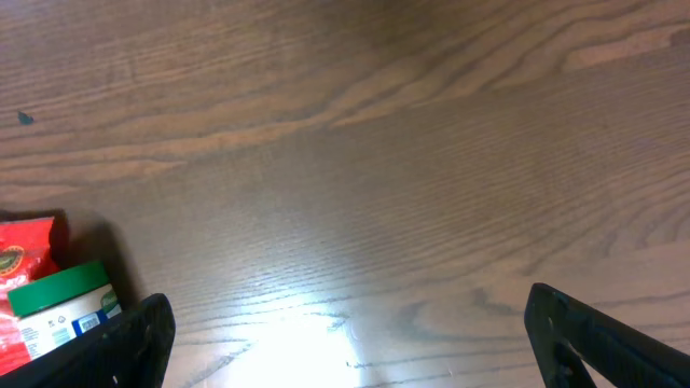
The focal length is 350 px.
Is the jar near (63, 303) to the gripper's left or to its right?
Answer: left
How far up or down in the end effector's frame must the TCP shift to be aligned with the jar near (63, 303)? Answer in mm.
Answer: down 122 millimetres
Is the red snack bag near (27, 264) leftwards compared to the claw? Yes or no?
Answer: yes
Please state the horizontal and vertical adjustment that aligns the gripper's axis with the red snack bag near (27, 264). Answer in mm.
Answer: left 277 millimetres, then down 112 millimetres
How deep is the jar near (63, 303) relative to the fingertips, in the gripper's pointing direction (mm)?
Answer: 139 millimetres
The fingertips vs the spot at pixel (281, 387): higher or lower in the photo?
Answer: higher
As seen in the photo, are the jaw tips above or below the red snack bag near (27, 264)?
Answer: below
